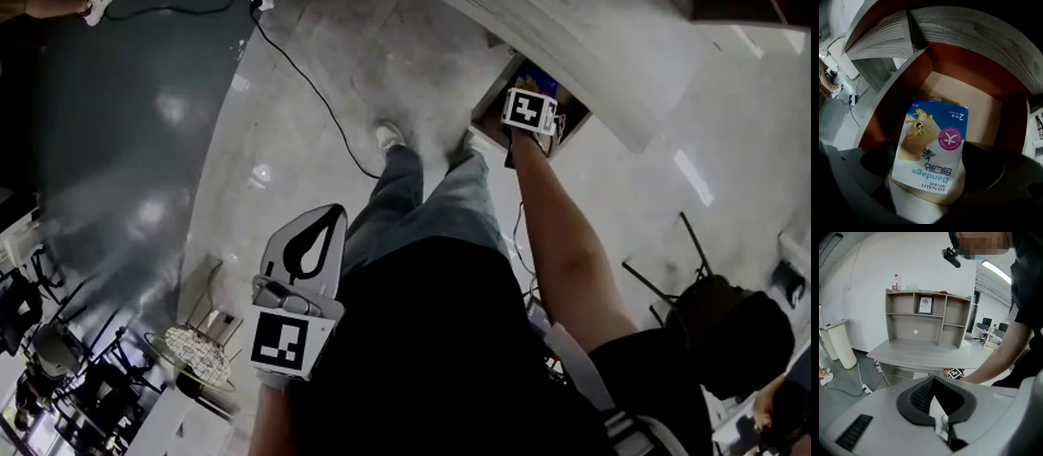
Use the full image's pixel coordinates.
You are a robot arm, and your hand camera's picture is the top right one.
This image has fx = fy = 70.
What's the 3D distance the point at (915, 146) to the point at (918, 164), in m? Return JSON.
=> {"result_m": 0.024}
the depth at the point at (915, 146), in m? Return JSON.
=> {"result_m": 0.090}
Taking depth into account, what's the distance between the point at (934, 162) and the point at (919, 103), in m? Return JSON.
=> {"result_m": 0.085}
How far does the camera sit from the point at (934, 162), in m? Return JSON.
=> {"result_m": 0.073}
Find the depth of the point at (876, 78). (in m) Return JSON.
=> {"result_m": 0.507}
